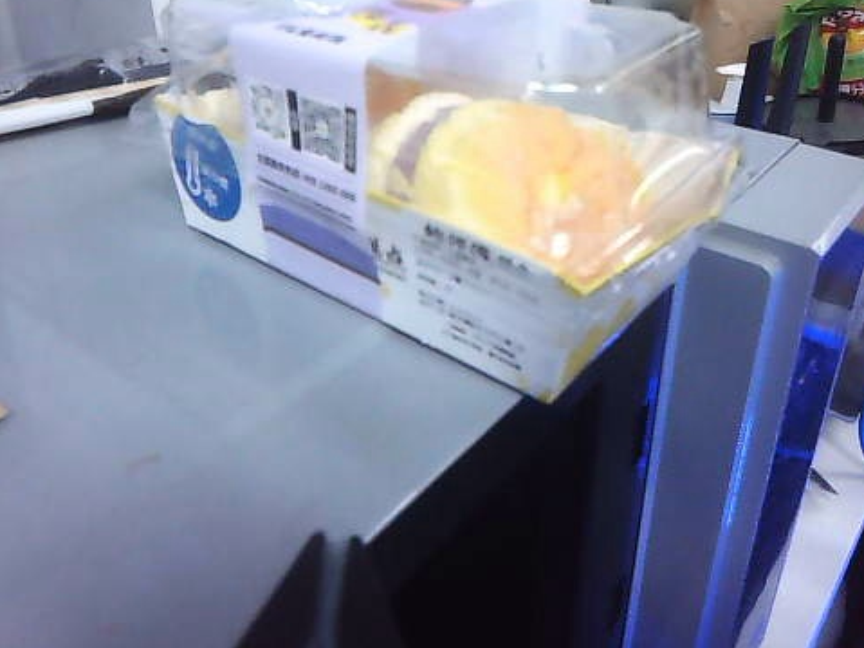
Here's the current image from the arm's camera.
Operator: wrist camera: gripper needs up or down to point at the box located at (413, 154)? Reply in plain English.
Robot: Shift up.
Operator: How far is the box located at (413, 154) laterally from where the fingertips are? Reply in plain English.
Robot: 0.3 in to the right, more or less.
